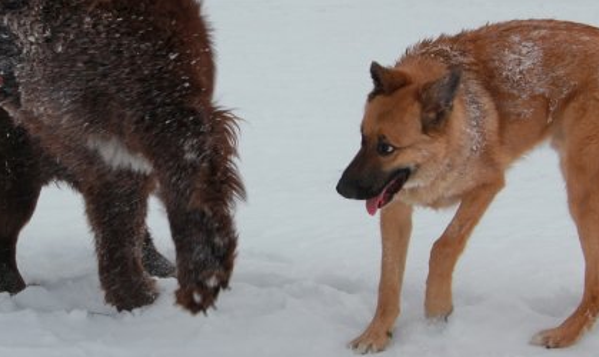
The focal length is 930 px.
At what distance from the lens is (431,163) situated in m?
4.21

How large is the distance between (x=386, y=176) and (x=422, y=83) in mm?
469

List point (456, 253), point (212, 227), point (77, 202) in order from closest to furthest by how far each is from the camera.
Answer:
point (212, 227)
point (456, 253)
point (77, 202)

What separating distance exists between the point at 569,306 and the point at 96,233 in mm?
2264

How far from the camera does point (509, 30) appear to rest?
4.74 meters

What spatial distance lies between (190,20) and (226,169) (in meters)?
0.75

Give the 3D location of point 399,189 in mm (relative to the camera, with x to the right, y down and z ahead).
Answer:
(445, 47, 4183)

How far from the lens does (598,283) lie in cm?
410

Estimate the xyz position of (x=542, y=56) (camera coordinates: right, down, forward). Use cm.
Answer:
(116, -58, 450)

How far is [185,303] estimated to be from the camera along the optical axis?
143 inches

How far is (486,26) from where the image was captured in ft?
16.0

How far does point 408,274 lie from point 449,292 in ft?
2.52

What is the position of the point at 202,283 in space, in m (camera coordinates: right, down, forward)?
(-0.37, 0.40, 3.59)

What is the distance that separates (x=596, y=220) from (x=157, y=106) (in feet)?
6.44

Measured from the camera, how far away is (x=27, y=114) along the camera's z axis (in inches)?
157

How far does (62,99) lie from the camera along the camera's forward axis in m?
3.79

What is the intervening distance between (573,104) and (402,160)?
2.82 feet

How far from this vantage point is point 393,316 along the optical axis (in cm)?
419

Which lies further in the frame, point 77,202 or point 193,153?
point 77,202

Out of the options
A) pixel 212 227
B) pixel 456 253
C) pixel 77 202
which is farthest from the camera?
pixel 77 202

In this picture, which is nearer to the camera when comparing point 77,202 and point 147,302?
point 147,302

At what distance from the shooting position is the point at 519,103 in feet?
14.6

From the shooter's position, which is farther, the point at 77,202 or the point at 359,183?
the point at 77,202
